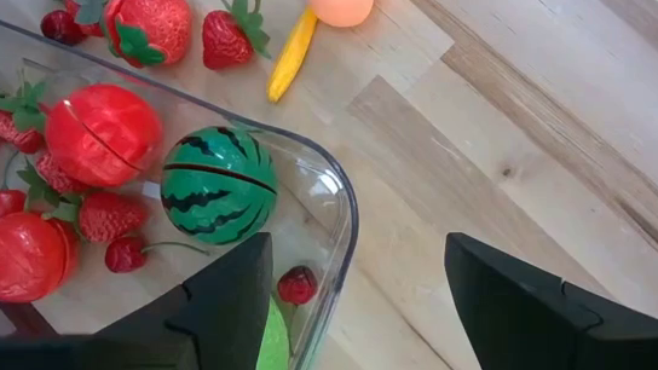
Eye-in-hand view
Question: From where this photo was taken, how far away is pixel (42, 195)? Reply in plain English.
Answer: Pixel (42, 195) has a depth from the camera of 23.5 cm.

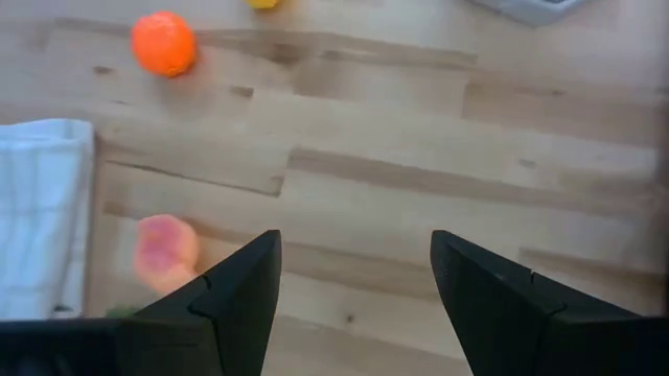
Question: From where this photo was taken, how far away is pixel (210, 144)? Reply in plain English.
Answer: Pixel (210, 144) has a depth from the camera of 29.1 cm.

